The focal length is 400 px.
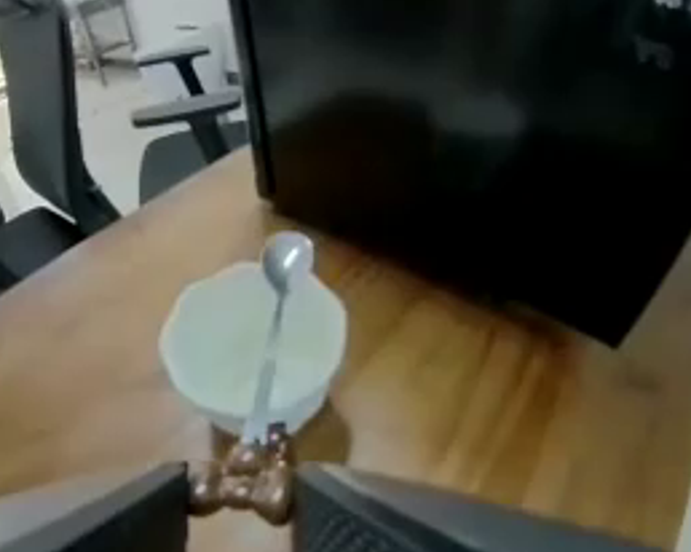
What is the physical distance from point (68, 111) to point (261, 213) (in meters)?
0.48

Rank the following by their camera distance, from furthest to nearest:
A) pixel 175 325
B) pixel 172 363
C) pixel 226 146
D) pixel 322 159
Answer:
pixel 226 146 → pixel 322 159 → pixel 175 325 → pixel 172 363

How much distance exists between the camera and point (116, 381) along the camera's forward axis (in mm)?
281

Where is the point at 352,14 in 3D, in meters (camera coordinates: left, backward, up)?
(-0.012, -0.261, 0.183)

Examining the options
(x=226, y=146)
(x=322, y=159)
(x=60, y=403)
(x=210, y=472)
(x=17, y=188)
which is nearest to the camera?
(x=210, y=472)

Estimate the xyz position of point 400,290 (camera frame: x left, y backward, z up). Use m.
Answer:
(-0.049, -0.365, -0.013)

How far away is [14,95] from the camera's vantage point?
714 millimetres

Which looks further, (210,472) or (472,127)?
(472,127)

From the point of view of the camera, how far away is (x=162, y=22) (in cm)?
282.1

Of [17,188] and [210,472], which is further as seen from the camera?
[17,188]

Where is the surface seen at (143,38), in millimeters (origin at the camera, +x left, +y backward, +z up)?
(1750, -3070, 2230)

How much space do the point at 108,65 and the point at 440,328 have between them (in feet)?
15.56

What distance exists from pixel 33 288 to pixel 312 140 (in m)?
0.34

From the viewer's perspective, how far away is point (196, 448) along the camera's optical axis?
0.25 m

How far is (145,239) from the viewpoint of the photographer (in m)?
0.41

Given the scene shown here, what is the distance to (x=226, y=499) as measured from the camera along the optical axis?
10.1 centimetres

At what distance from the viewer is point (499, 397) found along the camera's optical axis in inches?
11.42

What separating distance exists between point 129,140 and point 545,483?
2.93 meters

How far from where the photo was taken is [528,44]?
0.22 m

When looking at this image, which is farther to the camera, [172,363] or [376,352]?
[376,352]

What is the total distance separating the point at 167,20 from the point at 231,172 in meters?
3.26

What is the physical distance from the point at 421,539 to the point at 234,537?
0.20m

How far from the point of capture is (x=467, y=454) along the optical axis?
0.852ft
